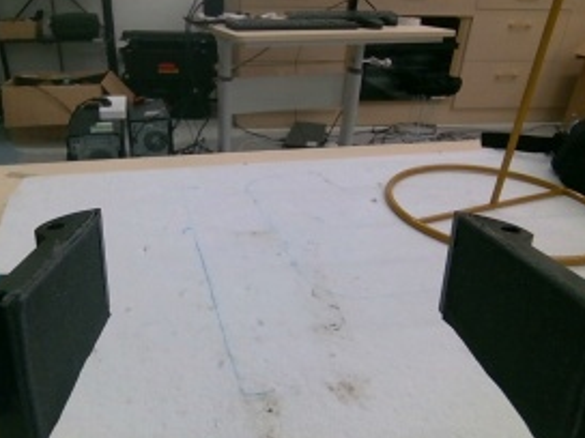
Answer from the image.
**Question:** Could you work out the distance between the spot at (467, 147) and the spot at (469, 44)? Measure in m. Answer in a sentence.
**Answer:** The direct distance between the spot at (467, 147) and the spot at (469, 44) works out to 2.68 meters.

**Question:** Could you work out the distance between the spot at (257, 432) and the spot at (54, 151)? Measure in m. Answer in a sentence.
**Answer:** The direct distance between the spot at (257, 432) and the spot at (54, 151) works out to 2.41 meters.

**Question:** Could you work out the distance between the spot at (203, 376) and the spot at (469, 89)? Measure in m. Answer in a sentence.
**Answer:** The direct distance between the spot at (203, 376) and the spot at (469, 89) works out to 3.15 meters.

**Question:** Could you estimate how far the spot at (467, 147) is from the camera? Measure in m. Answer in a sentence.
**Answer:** The distance between the lens and the spot at (467, 147) is 0.53 meters.

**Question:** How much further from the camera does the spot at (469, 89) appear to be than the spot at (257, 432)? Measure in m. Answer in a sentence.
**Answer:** Taking the spot at (257, 432) as the reference, the spot at (469, 89) is farther away by 2.84 meters.

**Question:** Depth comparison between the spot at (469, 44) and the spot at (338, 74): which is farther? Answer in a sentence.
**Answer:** Given the spot at (469, 44) and the spot at (338, 74), the farther one from the lens is the spot at (469, 44).

